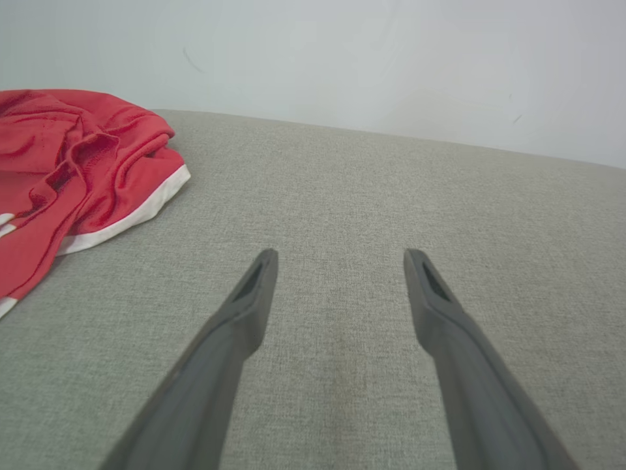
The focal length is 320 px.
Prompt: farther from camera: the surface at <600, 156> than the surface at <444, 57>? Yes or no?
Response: yes

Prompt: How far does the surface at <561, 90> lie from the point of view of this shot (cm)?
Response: 48.5 centimeters

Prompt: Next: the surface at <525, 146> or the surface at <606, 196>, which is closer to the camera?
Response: the surface at <606, 196>

